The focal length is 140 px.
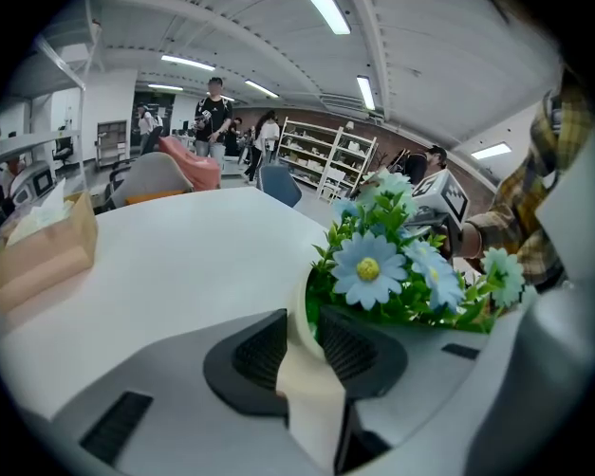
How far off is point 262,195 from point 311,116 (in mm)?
5211

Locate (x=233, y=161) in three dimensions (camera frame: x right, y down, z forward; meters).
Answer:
(-1.555, -1.869, 3.119)

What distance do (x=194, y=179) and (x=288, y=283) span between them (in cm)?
167.6

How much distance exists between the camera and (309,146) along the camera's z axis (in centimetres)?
422.9

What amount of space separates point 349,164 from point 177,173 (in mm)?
4257

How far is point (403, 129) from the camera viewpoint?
9.249ft

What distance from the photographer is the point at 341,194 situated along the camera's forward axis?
4.00m

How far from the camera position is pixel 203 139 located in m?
1.54

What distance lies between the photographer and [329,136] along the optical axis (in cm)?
384.5

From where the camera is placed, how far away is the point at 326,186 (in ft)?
12.85

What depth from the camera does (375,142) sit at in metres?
3.23

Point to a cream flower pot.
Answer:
(311,399)

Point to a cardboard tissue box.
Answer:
[44,249]

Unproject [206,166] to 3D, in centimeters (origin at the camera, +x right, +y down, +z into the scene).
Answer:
(-96.7, -76.2, 129.2)

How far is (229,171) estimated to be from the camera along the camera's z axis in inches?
124.03
